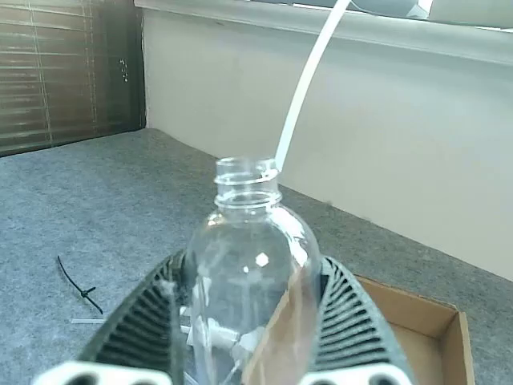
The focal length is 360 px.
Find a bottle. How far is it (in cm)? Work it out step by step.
Position in the image: (252, 257)
Endpoints: (186, 272), (320, 269)
Size in the image = sqrt((320 - 186)^2 + (272 - 269)^2) = 134 px
Real size: about 4.1 cm
Distance = focal length * real size / size in the image = 360 * 4.1 / 134 = 11.0 cm
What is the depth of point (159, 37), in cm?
70.6
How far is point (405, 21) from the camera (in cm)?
42.3
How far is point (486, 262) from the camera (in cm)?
45.6
